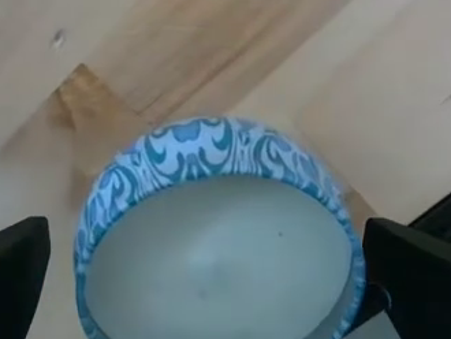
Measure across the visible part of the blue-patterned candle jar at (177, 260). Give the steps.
True size ~ 5.9 cm
Edges: (74, 266), (362, 252)
Apparent size = sqrt((362 - 74)**2 + (266 - 252)**2) = 288 px
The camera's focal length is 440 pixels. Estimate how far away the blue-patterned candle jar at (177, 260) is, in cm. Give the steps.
Distance from the camera = focal length * true size / apparent size = 440 * 5.9 / 288 = 9.0 cm
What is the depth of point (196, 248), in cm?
9.3
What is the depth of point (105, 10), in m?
0.099
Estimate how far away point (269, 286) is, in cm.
9.8
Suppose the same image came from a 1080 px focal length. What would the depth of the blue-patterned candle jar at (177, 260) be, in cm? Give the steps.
Distance from the camera = focal length * true size / apparent size = 1080 * 5.9 / 288 = 22.1 cm
